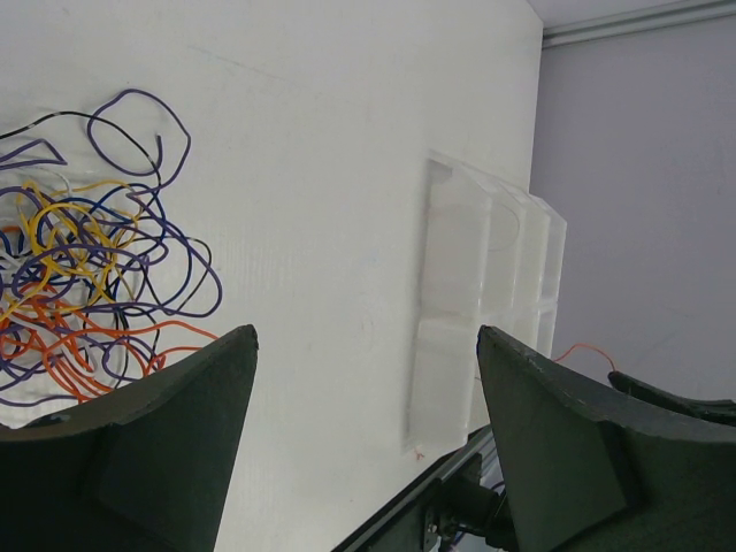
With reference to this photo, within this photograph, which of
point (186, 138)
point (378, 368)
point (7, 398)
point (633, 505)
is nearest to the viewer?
point (633, 505)

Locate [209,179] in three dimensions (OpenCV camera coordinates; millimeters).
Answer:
(-106, -68, 296)

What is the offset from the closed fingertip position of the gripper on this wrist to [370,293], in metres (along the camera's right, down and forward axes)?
(0.002, -0.006, 0.311)

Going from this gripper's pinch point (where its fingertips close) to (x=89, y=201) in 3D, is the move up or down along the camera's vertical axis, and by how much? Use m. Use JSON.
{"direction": "up", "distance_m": 0.060}

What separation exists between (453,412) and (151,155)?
0.405m

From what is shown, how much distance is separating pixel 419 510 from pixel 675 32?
0.848 metres

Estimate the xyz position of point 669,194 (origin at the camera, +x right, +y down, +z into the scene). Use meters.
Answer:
(0.507, -0.150, 0.758)

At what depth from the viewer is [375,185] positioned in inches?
17.57

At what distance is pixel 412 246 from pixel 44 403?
0.373 meters

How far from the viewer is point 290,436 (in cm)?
38.9

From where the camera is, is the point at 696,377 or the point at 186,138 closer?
the point at 186,138

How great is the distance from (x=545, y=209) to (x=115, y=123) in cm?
63.3

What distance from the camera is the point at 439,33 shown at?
0.510m

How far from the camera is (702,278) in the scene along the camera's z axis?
2.440 feet

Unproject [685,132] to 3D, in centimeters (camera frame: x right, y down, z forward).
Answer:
(52.1, -24.8, 73.7)

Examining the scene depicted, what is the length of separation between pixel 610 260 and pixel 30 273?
854 mm

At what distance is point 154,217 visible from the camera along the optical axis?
0.266m

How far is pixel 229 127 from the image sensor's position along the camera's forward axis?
302 millimetres

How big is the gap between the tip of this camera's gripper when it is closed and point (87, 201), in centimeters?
18.0

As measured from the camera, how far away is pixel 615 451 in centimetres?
6.7

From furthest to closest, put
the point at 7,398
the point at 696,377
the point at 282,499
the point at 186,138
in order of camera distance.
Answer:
the point at 696,377, the point at 282,499, the point at 186,138, the point at 7,398

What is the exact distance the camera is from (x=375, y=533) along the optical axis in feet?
1.727

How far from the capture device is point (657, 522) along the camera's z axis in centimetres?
6.1

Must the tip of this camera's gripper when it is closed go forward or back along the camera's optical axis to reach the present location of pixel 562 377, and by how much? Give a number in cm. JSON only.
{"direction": "back", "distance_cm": 5.2}

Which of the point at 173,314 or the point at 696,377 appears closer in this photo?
the point at 173,314

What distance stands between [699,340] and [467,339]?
51.3cm

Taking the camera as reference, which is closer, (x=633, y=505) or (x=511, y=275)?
(x=633, y=505)
